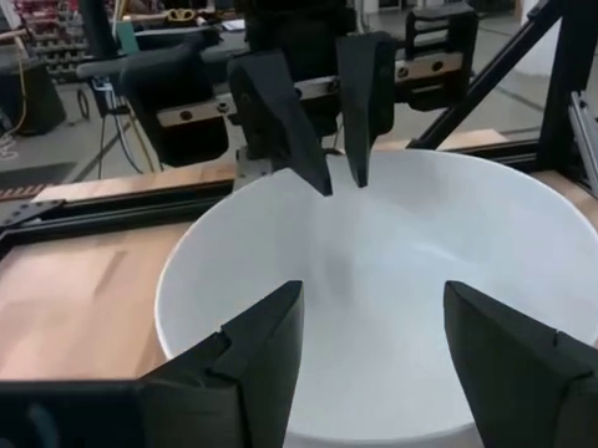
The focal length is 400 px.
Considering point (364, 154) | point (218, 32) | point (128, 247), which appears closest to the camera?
point (364, 154)

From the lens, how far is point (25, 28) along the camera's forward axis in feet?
11.298

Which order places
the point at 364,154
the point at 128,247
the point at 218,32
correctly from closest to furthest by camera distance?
the point at 364,154
the point at 128,247
the point at 218,32

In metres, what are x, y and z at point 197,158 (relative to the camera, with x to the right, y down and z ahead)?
(-0.056, -0.037, 0.234)

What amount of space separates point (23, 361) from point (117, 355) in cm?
7.8

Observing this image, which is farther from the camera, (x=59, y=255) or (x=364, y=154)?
(x=59, y=255)

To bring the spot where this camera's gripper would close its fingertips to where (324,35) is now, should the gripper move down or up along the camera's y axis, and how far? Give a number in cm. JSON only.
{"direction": "up", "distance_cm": 11.9}

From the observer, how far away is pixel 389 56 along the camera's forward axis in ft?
0.641

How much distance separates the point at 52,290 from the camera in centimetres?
42.4

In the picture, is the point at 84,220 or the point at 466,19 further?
the point at 84,220

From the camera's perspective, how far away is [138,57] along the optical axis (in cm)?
20.3

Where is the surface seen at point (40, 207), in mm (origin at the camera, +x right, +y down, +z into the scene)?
(-344, -22, 571)

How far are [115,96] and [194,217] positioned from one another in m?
0.471

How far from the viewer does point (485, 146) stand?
0.577 m

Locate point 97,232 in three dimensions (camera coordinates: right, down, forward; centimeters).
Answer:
(-24.3, 1.0, 51.4)

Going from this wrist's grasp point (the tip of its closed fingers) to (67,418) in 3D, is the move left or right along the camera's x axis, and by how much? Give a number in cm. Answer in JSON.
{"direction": "left", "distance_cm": 4.1}

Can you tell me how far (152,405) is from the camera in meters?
0.037

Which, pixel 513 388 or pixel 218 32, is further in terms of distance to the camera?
pixel 218 32

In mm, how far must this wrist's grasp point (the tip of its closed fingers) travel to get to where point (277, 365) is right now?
40

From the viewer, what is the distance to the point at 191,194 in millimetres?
555

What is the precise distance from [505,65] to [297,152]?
42.4 centimetres

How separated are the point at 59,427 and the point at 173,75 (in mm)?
197

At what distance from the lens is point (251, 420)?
6.4 cm

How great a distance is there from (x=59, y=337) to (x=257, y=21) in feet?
1.033

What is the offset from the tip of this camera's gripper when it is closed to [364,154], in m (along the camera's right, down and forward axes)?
(0.007, -0.049, 0.059)

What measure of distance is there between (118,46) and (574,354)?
958 mm

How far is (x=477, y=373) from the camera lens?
0.081 m
